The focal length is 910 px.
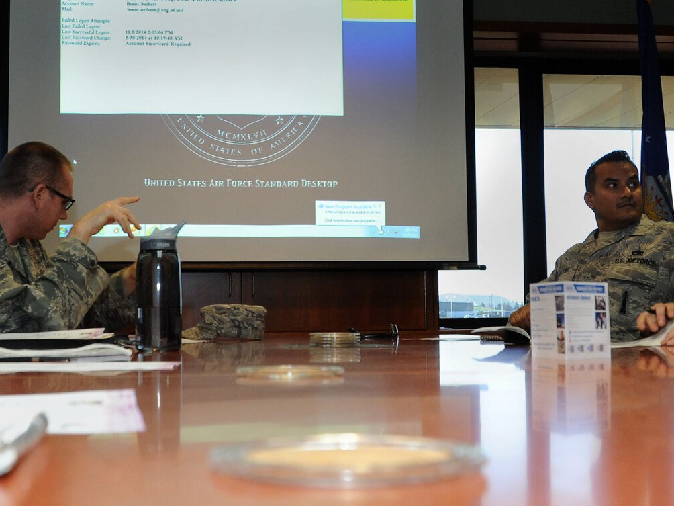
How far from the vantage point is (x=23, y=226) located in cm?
273

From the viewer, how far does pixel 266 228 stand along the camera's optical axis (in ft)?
12.0

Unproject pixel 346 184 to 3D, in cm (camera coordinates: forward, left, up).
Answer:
(371, -4, 28)

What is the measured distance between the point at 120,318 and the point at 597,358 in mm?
2089

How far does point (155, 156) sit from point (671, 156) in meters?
3.23

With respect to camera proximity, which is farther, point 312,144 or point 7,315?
point 312,144

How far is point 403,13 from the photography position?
12.4ft

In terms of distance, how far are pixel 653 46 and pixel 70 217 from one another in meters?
2.91

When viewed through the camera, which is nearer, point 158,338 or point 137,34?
point 158,338

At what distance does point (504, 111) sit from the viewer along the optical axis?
554 cm

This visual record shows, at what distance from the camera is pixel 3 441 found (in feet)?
1.25

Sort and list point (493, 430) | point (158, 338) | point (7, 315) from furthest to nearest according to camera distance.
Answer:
point (7, 315), point (158, 338), point (493, 430)

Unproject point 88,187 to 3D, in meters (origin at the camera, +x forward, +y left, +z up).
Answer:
(3.53, 0.98, 0.26)

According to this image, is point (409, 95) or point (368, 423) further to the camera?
point (409, 95)

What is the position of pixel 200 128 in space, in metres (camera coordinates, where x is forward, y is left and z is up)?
(3.65, 0.55, 0.50)

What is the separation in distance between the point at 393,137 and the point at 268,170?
0.53 metres

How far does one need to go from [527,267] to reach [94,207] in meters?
2.75

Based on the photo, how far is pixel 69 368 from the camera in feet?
3.41

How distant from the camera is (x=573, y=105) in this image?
5.60 m

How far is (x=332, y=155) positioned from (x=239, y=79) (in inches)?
19.0

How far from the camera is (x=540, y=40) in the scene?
484cm

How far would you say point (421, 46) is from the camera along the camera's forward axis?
3.80m

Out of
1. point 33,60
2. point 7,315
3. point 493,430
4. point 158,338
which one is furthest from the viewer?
point 33,60
